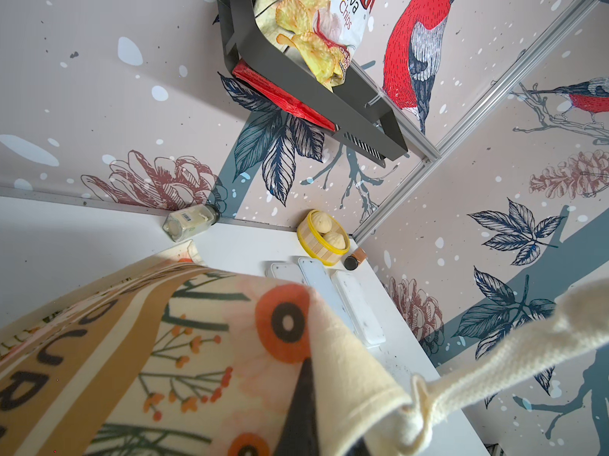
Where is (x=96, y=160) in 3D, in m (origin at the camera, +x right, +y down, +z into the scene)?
(-0.350, -0.107, 0.451)

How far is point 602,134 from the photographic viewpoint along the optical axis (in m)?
0.600

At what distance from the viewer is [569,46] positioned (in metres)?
0.663

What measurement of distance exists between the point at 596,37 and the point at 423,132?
18.25 inches

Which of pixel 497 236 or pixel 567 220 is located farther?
pixel 497 236

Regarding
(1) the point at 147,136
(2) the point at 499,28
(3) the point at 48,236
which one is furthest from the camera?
(2) the point at 499,28

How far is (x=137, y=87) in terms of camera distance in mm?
404

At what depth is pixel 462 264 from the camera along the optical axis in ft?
2.645

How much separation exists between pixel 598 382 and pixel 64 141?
3.889 feet

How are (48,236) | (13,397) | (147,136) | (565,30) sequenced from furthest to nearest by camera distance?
(565,30) > (147,136) > (48,236) > (13,397)

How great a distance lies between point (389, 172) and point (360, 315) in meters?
0.479

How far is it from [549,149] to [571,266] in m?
0.302

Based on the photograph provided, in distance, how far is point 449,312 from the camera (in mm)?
826

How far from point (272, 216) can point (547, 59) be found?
0.907 metres

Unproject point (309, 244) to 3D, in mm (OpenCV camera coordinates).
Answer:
(16, 46, 752)

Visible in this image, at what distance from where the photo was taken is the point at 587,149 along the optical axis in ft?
2.027

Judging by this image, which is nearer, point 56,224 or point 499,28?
point 56,224

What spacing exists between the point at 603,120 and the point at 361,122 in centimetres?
69.0

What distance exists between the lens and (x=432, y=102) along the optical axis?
0.716m

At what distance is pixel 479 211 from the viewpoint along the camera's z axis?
0.782 metres

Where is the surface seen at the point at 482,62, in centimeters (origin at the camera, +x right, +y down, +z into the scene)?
(50.2, -43.5, 68.5)

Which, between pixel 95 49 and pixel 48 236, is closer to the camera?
pixel 95 49

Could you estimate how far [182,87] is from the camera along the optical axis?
431 millimetres
